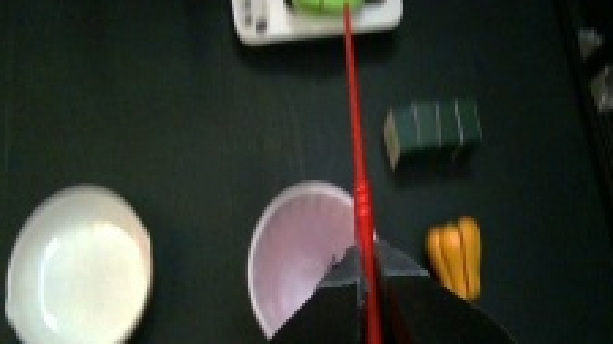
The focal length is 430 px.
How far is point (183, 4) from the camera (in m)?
0.425
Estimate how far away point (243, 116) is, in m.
0.415
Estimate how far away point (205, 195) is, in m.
0.397
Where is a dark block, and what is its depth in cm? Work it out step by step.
Location: (437, 132)
Endpoints: (385, 140), (478, 119)
Span in the image = sqrt((478 - 385)**2 + (140 - 119)**2) = 95 px
Actual span ~ 9.4 cm
Depth = focal length * actual span / span in the image = 430 * 9.4 / 95 = 42.5 cm
